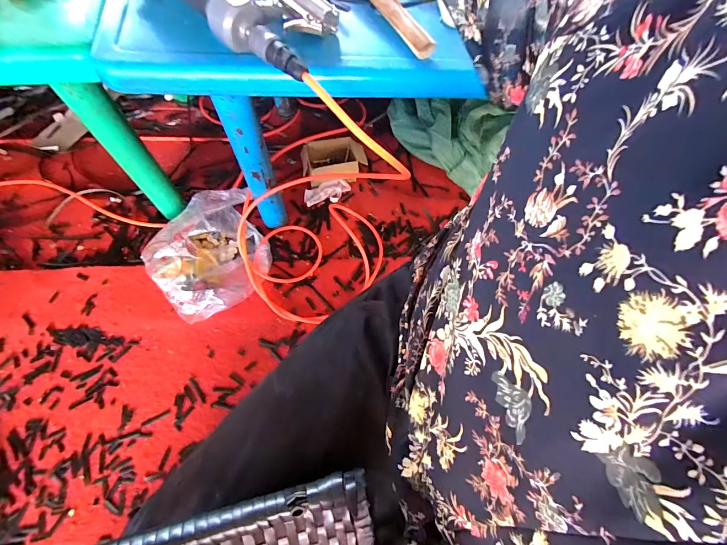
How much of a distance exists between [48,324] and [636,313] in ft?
3.294

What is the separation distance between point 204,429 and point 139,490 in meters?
0.144

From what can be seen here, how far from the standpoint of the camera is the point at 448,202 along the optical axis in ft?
3.119

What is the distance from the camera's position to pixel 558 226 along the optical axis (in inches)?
5.73

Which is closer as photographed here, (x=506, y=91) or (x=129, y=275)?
(x=506, y=91)

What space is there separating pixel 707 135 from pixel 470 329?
0.377 feet

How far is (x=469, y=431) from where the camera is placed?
189 mm

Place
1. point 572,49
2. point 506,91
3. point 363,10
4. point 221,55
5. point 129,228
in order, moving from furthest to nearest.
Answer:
point 129,228
point 363,10
point 221,55
point 506,91
point 572,49

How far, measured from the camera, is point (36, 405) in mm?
684

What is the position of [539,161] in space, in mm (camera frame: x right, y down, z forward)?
(81, -51, 159)

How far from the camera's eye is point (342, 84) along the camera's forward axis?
42.4 cm

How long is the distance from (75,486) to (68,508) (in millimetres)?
35

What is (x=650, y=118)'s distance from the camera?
12.1 centimetres

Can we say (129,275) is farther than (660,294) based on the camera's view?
Yes

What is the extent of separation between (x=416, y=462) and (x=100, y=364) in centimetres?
75.5

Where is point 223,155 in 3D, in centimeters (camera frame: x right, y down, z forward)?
(-40.4, -33.6, 98.6)

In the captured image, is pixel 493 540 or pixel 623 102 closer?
pixel 623 102

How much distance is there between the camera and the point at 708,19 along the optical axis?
11.1cm

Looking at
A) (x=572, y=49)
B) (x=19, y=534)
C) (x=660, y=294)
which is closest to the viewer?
(x=660, y=294)

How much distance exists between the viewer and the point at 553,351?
5.61 inches

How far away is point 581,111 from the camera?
0.149 m

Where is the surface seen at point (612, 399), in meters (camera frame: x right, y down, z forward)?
(0.091, 0.047, 0.125)

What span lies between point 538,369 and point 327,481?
0.211 metres
